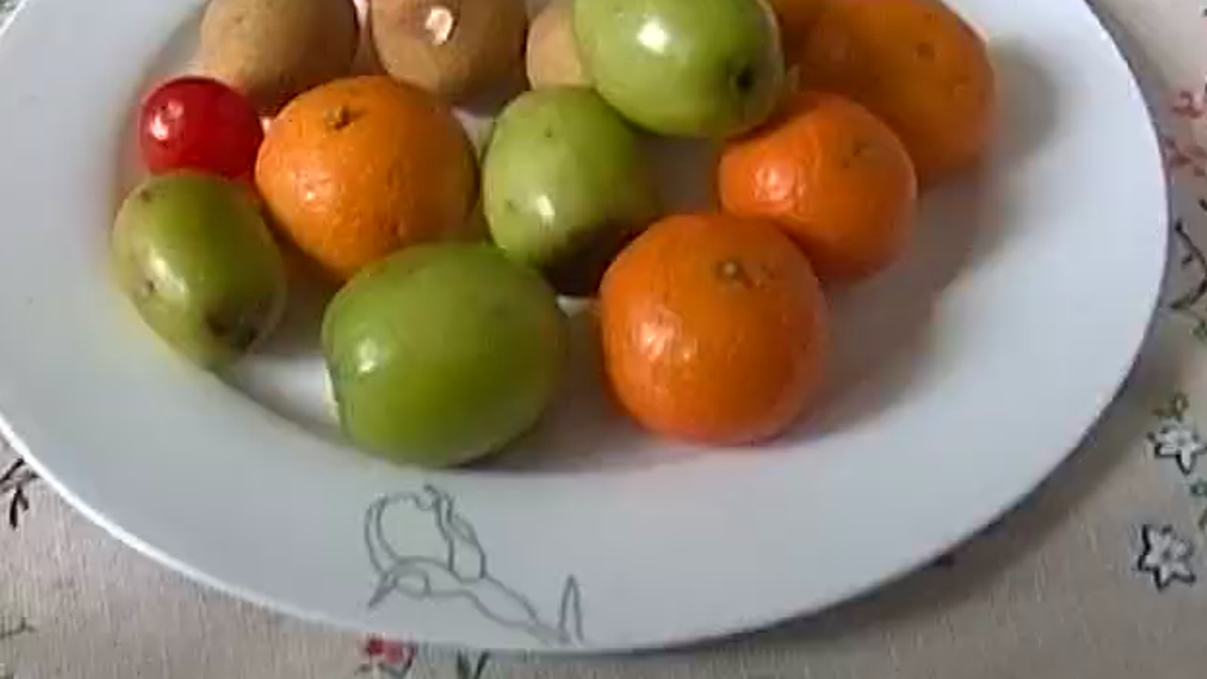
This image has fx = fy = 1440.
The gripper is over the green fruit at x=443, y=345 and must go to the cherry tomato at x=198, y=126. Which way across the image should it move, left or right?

left

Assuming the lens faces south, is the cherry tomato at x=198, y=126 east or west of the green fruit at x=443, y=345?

east

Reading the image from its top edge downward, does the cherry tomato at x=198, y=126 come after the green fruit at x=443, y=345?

no

